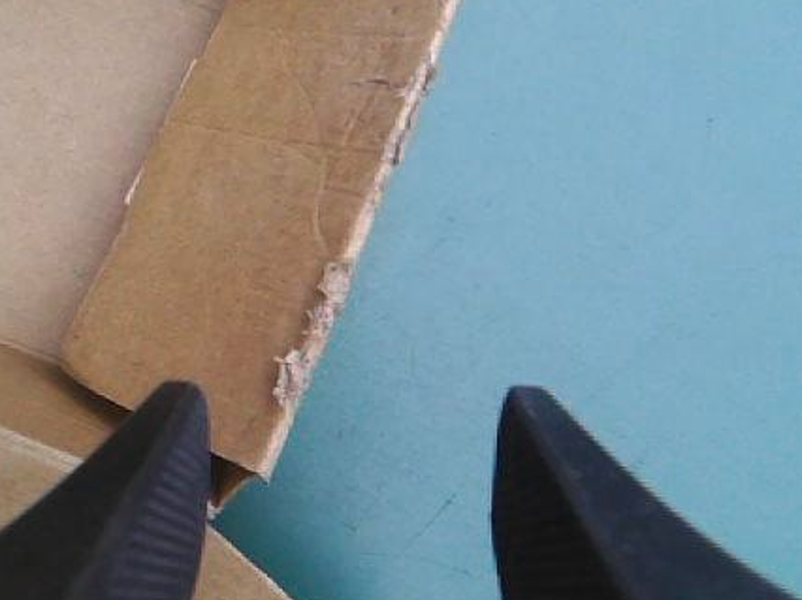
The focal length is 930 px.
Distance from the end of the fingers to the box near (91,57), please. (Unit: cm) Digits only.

25.6

